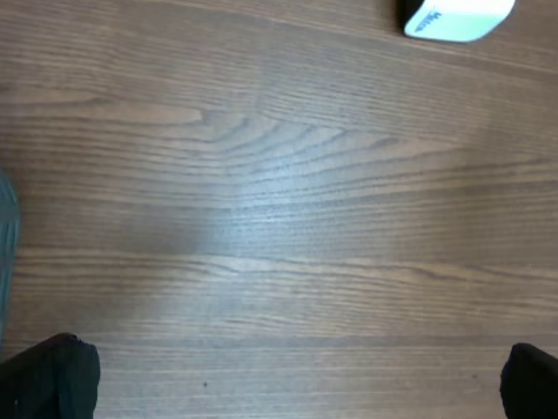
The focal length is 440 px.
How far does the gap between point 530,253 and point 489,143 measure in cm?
12.7

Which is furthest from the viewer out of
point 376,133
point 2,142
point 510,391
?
point 376,133

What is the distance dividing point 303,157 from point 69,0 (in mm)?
228

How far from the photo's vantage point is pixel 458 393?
1.443 ft

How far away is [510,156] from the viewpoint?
17.85 inches

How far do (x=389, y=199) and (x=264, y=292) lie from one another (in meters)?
0.149

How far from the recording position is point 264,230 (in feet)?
1.279

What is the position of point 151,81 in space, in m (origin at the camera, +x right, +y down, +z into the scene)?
(-0.105, -0.106, 0.366)

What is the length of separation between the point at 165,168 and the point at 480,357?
1.194 feet

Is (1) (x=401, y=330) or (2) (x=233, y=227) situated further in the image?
(1) (x=401, y=330)

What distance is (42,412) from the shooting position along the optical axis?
0.082m

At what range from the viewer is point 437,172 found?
43.2 centimetres

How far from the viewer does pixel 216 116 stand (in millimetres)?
379

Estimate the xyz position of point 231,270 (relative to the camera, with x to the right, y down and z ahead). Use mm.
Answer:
(-41, 53, 383)

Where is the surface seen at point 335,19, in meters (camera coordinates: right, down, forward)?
(0.053, -0.177, 0.405)

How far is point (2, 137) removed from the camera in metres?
0.340

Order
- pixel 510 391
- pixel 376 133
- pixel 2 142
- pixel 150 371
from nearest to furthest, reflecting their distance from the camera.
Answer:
pixel 510 391 → pixel 2 142 → pixel 150 371 → pixel 376 133

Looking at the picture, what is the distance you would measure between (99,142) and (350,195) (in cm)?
22.2

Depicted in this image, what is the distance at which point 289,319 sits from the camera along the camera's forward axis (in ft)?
1.300

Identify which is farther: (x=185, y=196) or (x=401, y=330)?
(x=401, y=330)

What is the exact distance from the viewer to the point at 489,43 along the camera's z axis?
447mm

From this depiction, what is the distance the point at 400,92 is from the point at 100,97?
0.271 metres
